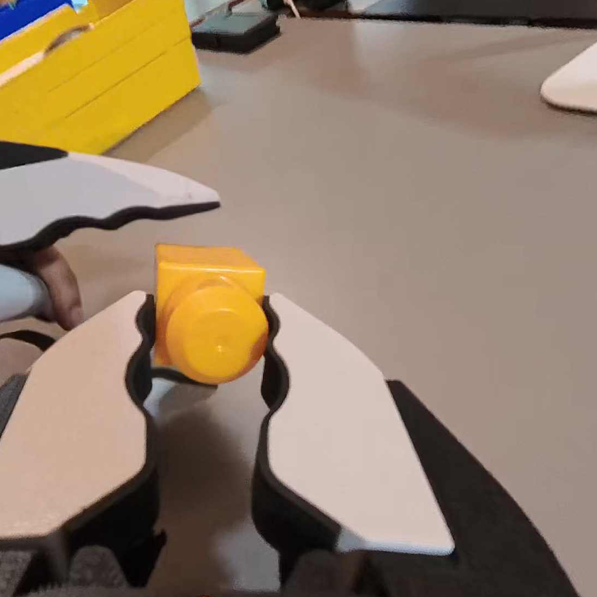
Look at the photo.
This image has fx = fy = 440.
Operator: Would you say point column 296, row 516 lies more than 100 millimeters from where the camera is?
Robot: no
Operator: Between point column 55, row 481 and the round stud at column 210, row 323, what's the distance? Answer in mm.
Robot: roughly 53 millimeters
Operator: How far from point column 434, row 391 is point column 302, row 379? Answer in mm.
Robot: roughly 118 millimeters
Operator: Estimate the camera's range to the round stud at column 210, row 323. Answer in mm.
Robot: roughly 108 millimeters
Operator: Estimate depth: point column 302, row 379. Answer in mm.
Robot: roughly 96 millimeters
